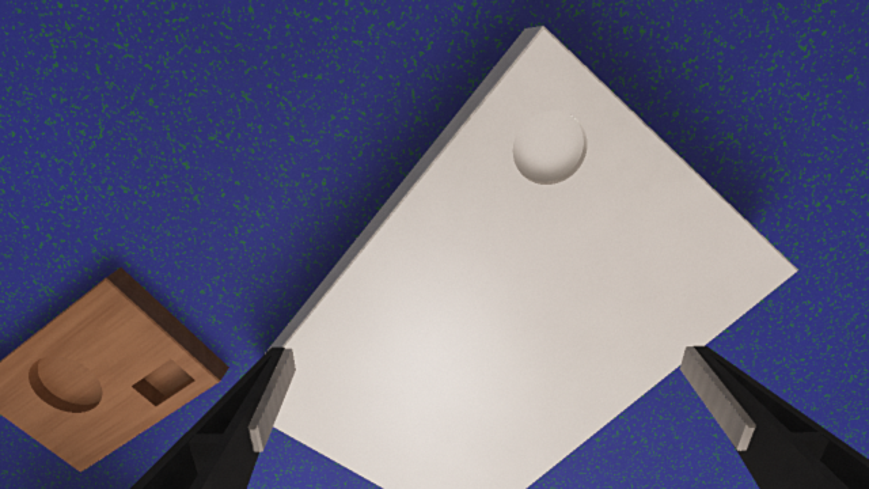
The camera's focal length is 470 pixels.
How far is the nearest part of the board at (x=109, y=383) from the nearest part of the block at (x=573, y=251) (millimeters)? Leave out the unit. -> 13
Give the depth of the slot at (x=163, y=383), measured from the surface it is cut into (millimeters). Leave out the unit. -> 6
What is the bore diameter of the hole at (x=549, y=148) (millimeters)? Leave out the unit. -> 19
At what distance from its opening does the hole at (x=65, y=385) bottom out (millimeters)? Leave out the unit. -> 4
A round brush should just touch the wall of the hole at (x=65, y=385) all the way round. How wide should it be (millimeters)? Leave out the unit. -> 26
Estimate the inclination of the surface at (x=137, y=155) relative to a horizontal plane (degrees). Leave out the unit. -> 0
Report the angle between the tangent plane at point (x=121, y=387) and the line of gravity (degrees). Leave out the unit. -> 90
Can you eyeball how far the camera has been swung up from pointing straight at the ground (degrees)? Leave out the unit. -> 23
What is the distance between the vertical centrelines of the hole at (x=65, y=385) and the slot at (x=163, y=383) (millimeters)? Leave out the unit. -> 36
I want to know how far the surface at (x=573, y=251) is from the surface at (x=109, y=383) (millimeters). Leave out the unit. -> 170
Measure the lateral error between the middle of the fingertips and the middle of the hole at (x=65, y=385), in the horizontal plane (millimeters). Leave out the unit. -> 157
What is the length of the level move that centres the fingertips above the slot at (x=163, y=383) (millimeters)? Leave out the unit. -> 124
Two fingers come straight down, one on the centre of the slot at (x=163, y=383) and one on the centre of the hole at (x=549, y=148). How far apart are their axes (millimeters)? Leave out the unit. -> 157
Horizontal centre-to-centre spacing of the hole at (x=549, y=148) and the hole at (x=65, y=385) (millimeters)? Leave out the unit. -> 188
